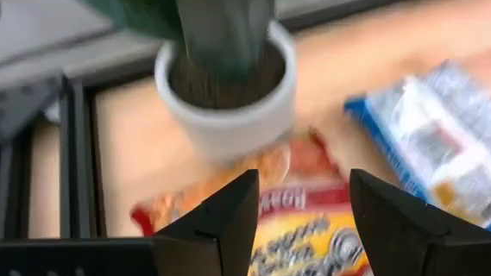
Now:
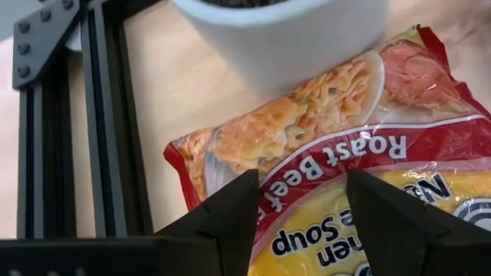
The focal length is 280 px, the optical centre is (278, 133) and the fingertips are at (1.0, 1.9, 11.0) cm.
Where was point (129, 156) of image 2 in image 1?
[94, 210]
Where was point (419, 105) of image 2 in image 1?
[310, 176]
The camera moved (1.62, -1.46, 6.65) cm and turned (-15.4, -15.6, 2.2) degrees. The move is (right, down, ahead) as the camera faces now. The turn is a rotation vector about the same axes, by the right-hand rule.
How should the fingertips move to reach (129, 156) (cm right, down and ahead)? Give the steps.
Match in image 1: (94, 210)
Lens distortion: small
Corrected for the turn = (94, 210) rotated by (15.4, 15.6, -2.2) degrees = (194, 133)
Parallax in x = 194 - 129 = 65 px
Pixels from centre = 194 - 278 = -84 px
Depth = (focal length × move right - pixels from centre × move ahead) / parallax = (280 × 1.62 - (-84) × 6.65) / 65 = (453.6 - (-558.6)) / 65 = 1012.2 / 65 = 15.6 cm
Right of the camera = (x - centre x) × depth / focal length = (129 - 278) × 15.6 / 280 = -8.3 cm
Down from the camera = (y - centre y) × depth / focal length = (156 - 133) × 15.6 / 280 = 1.3 cm
From the fingertips = (right, down, depth) - fingertips = (-8.3, 1.3, 15.6) - (1.0, 1.9, 11.0) = (-9.3, -0.6, 4.6) cm
Between the fingers? no
